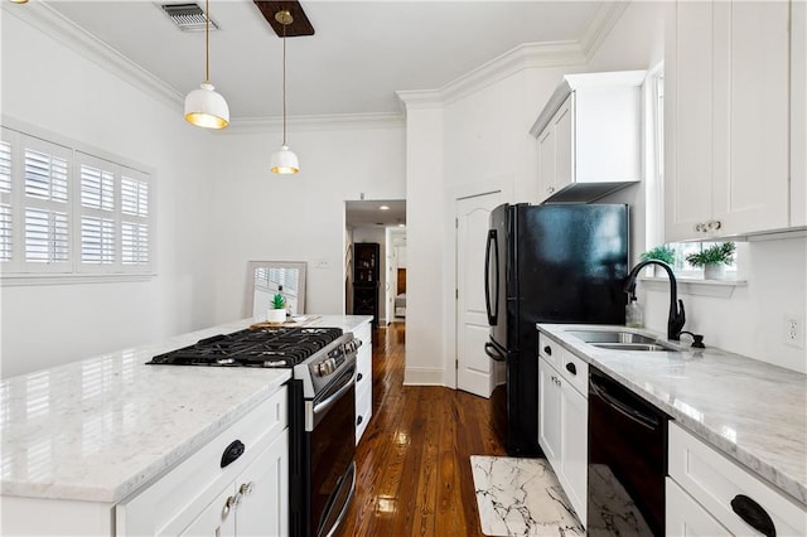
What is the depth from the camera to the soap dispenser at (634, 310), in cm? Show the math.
Opposite edges: (634, 296), (634, 327)
Actual size across the view ≈ 19.8 cm
Size in the image = 327 − 296 = 31 px
Focal length ≈ 350 px
Depth = focal length × actual size ÷ size in the image = 350 × 19.8 ÷ 31 = 223.5 cm
